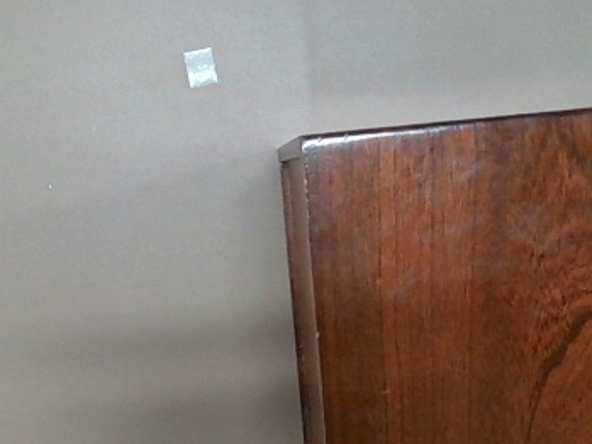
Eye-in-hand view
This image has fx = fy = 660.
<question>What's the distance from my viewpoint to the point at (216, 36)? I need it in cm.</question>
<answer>56.7 cm</answer>
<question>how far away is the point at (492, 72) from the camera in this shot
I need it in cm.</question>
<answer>59.2 cm</answer>
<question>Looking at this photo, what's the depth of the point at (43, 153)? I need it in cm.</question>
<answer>56.0 cm</answer>
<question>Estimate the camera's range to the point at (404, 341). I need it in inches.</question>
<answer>15.0 in</answer>
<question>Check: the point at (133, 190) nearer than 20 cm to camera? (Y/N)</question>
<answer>N</answer>
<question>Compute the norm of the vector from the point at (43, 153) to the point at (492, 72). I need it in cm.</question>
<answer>39.4 cm</answer>
